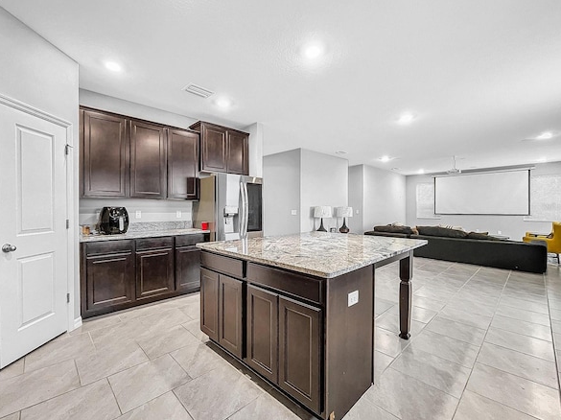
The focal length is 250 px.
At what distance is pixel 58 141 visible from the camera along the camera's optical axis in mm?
2337

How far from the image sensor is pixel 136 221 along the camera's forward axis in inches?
140

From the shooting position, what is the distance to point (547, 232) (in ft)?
26.4

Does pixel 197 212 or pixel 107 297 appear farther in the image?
pixel 197 212

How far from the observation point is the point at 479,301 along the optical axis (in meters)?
3.49

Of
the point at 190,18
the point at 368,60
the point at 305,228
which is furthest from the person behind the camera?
the point at 305,228

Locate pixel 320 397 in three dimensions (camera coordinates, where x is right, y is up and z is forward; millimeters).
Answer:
(217, -1027, 1416)

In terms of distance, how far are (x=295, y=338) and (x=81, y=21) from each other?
2856 mm

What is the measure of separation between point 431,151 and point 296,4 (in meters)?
5.83

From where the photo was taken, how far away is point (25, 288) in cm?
206

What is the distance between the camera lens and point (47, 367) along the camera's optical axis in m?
1.92

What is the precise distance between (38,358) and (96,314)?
78cm

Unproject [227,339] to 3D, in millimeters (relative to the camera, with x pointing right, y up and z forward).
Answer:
(-426, -1035, 2023)

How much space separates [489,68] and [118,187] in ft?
14.3

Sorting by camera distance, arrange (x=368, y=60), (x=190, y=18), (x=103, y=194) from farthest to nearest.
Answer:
(x=103, y=194) → (x=368, y=60) → (x=190, y=18)

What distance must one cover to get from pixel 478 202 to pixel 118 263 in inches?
427

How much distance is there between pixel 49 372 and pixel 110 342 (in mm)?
461

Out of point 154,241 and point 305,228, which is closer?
point 154,241

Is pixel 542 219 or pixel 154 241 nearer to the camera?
pixel 154 241

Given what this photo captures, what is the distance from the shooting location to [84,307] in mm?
2693

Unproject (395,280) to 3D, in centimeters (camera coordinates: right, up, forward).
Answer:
(194, -119, 440)

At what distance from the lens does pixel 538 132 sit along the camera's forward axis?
486 centimetres

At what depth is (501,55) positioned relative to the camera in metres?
2.44
